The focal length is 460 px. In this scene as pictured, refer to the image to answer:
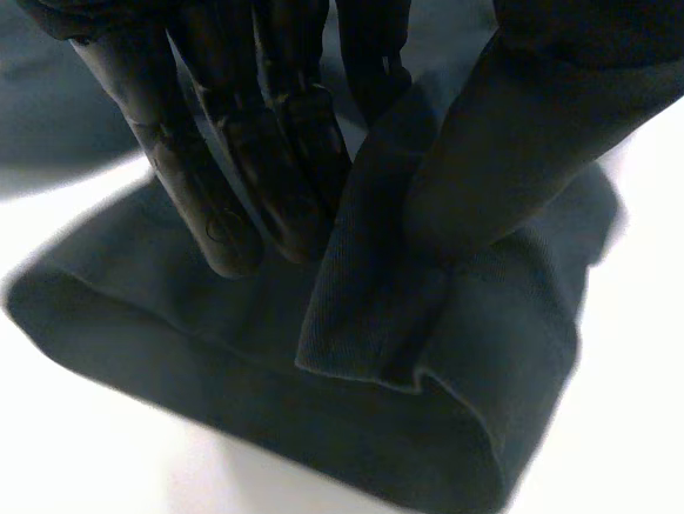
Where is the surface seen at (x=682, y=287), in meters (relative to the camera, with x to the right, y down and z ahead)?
(0.161, 0.014, 0.212)

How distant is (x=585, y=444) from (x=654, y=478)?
28mm

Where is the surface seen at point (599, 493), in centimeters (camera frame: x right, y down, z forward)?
(10.2, 9.4, 17.6)

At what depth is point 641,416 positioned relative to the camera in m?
0.187

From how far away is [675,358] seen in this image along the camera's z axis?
0.197 meters

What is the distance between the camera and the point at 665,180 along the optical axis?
0.785 feet

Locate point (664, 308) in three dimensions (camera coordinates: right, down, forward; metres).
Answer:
(0.150, 0.024, 0.208)

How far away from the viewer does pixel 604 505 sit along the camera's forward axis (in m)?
0.174

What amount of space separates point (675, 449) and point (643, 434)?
1.3cm

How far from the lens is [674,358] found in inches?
7.77

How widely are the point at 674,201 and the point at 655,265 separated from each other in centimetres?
4.2

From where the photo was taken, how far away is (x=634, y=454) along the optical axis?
18.1 centimetres

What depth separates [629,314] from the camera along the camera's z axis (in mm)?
207

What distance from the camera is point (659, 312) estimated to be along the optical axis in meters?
0.207

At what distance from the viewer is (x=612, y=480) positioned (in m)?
0.178
